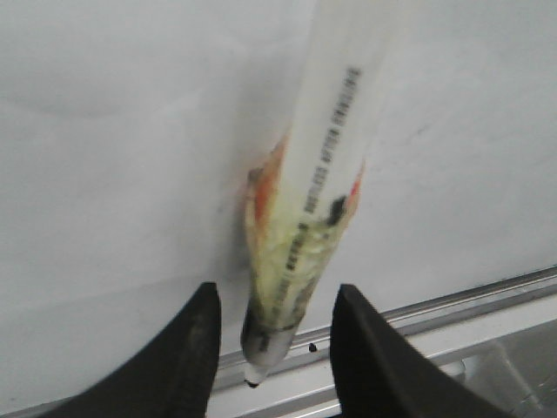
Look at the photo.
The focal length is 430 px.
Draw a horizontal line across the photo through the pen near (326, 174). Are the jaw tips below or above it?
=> below
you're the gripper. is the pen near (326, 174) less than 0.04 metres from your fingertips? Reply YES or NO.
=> NO
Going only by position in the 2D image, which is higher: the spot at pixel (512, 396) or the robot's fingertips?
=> the robot's fingertips
